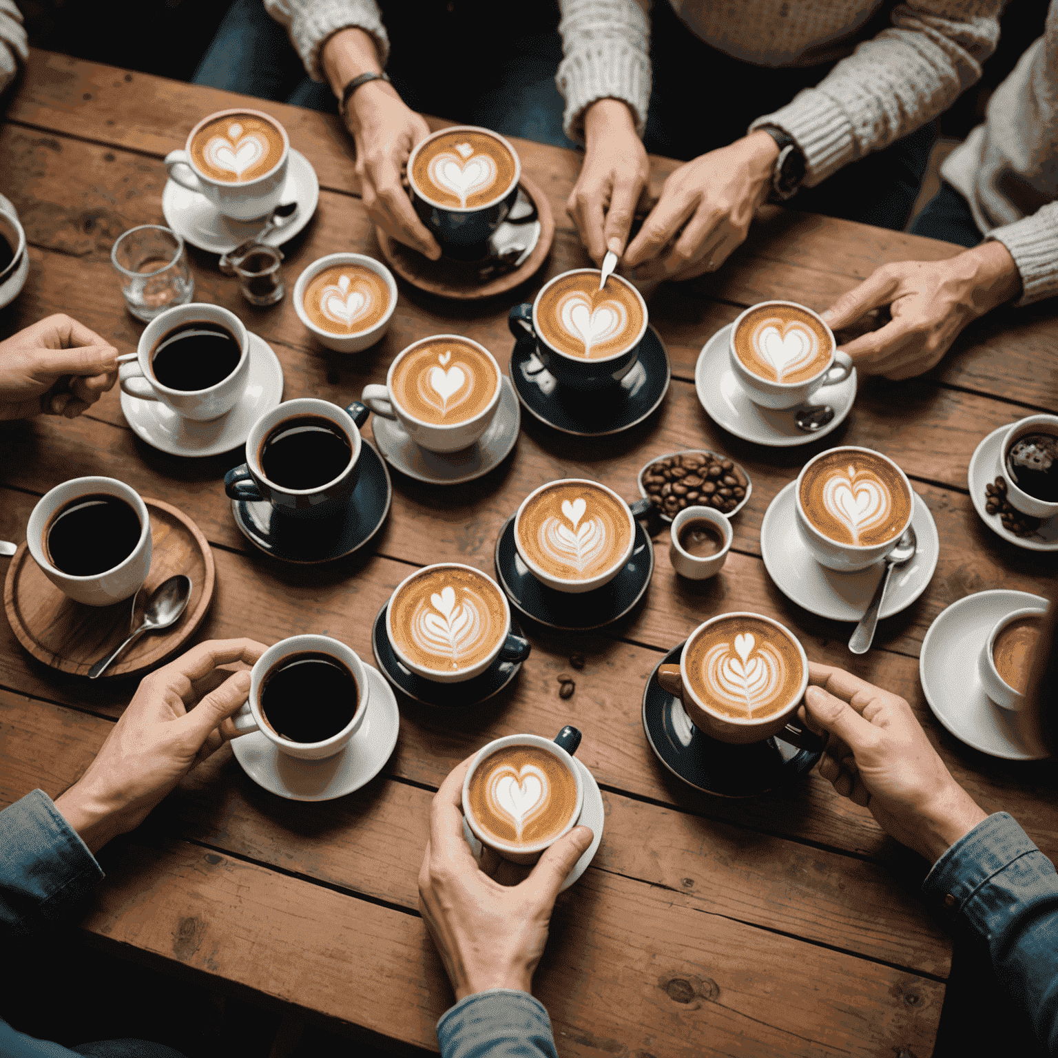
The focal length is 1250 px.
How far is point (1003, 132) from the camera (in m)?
1.321
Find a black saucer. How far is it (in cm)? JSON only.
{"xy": [716, 753], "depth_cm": 100.6}
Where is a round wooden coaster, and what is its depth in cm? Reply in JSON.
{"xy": [468, 272], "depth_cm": 120.0}
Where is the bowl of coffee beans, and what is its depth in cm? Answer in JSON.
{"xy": [694, 483], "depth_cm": 109.1}
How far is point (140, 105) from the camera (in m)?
1.271
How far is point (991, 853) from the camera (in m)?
0.944
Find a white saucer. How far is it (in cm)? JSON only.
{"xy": [841, 585], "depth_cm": 106.7}
